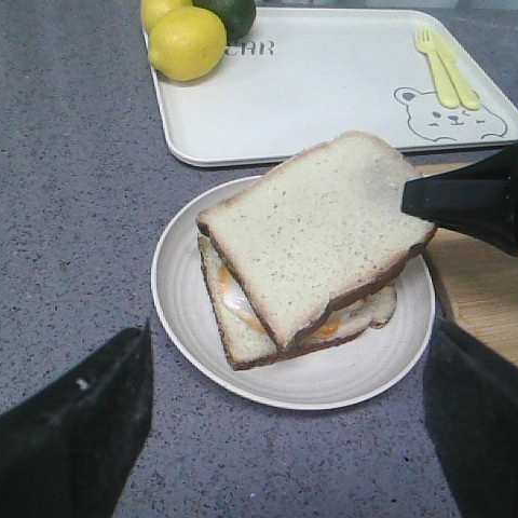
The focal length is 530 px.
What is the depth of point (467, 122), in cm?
57.2
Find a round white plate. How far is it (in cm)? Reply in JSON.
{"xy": [344, 375], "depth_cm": 34.8}
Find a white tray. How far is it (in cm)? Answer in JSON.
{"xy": [313, 75], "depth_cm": 59.1}
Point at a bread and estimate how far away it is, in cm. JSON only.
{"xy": [318, 234], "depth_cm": 34.3}
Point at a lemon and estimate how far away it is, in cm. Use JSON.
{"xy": [189, 37], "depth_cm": 49.8}
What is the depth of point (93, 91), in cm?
50.8
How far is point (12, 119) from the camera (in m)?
0.466
